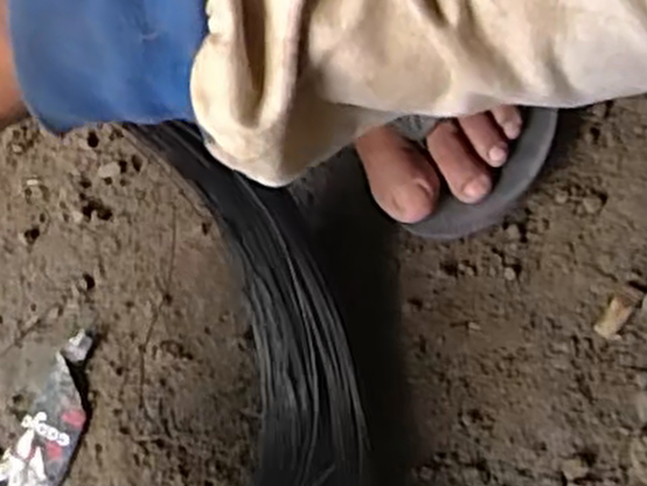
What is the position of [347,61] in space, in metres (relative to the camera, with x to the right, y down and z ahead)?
(0.007, -0.051, 0.258)

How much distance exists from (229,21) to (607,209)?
0.959ft

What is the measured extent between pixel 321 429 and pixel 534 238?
14.8 centimetres

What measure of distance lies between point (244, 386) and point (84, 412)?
0.082 meters

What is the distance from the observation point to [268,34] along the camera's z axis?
9.84 inches

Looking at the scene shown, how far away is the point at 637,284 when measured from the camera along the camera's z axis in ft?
1.520

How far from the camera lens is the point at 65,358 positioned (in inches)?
18.40

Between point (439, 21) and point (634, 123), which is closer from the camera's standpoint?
point (439, 21)

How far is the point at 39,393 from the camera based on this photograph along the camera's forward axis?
466 mm

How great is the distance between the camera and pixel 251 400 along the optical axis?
461 mm

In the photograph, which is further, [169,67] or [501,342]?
[501,342]

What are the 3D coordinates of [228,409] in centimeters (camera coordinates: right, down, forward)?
(-4.8, 8.4, 46.1)

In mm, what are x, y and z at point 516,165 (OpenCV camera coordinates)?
(97, -39, 459)

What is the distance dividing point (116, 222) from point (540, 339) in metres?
0.230

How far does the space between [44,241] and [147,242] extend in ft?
0.182

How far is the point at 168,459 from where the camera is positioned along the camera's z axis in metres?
0.456

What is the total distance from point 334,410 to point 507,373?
0.090 metres

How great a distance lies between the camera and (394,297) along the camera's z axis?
1.551 ft

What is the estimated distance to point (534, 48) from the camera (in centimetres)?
25.1

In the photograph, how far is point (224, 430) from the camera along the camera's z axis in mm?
457
